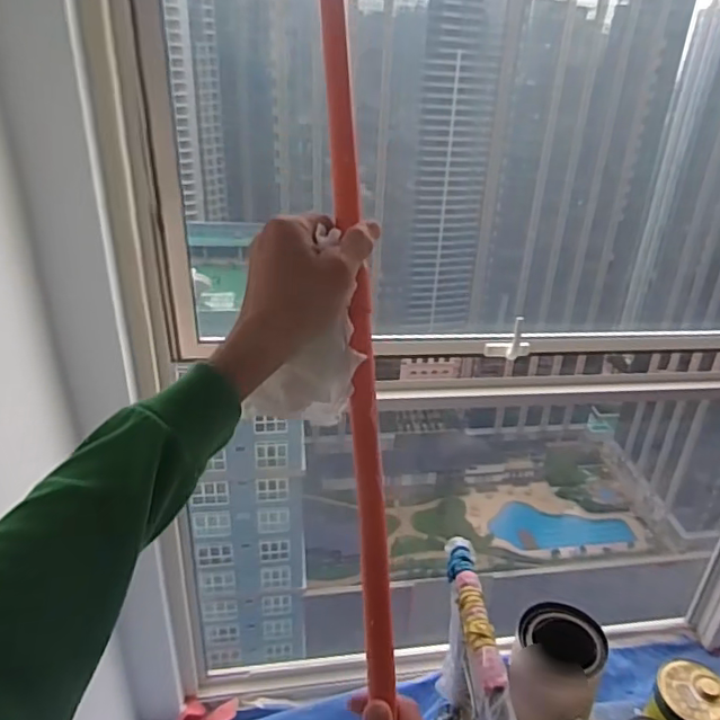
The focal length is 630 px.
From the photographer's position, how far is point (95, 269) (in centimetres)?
106.9

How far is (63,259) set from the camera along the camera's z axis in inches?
41.30

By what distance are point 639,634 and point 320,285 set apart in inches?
84.97

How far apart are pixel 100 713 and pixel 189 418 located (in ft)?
4.64

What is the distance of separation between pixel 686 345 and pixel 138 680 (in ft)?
5.50

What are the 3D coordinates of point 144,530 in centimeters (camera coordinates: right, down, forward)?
(-12.1, 9.6, 36.5)

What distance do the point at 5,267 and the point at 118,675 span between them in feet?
3.41

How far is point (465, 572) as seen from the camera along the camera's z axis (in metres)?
1.05

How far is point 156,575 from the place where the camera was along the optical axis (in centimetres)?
142.8

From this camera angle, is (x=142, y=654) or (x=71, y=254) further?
(x=142, y=654)

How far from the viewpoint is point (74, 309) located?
108.7 centimetres

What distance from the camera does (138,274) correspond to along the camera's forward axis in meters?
1.16

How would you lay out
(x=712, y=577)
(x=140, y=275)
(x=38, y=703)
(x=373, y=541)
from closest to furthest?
(x=38, y=703), (x=373, y=541), (x=140, y=275), (x=712, y=577)

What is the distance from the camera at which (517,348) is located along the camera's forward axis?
140.2 centimetres

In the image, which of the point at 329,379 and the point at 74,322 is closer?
the point at 329,379

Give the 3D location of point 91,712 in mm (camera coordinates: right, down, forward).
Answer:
(-595, 789, 1451)

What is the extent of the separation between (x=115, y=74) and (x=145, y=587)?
1.04 meters

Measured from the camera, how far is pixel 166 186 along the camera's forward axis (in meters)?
1.21

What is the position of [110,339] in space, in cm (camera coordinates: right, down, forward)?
(-42.7, -3.5, 112.3)

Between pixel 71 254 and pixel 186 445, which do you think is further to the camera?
pixel 71 254

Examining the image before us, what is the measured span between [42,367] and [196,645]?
95.5cm

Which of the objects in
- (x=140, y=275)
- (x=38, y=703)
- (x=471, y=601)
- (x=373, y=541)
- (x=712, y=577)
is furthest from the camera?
(x=712, y=577)

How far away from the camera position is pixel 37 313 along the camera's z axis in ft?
3.37
